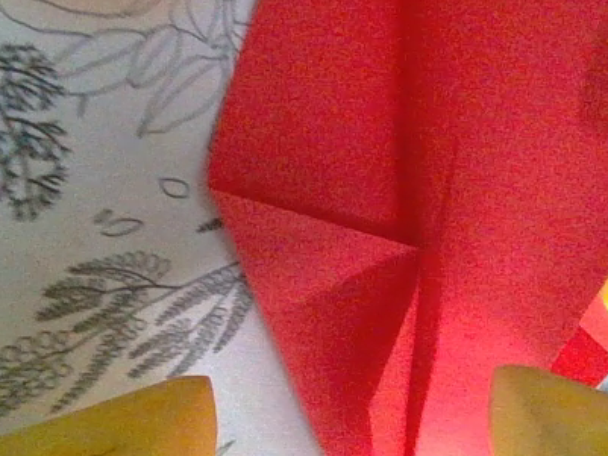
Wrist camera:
Which is further off, the spot at pixel (445, 399) or the spot at pixel (314, 129)? Tell me briefly.

The spot at pixel (445, 399).

Please compute the straight-line distance between the spot at pixel (314, 129) and the spot at pixel (43, 232). Give it in centimetres. Answer in a sentence.

They're about 5cm apart.

what's the real distance the spot at pixel (463, 50) to the spot at pixel (279, 181)
Give it in centimetres. Tell me briefly.

Around 4cm, point to point.

Distance of the spot at pixel (525, 35) from the lens? Give it in centimetres. Tell me briefly.

Close to 10cm.

What is the distance between the spot at pixel (525, 35) and the spot at pixel (219, 53), measured point to point? Give it in centimetres. Tell me briefly.

Close to 5cm.

Depth reading at the spot at pixel (279, 181)? Give it in centimetres. Answer in a sentence.

Its depth is about 10cm.

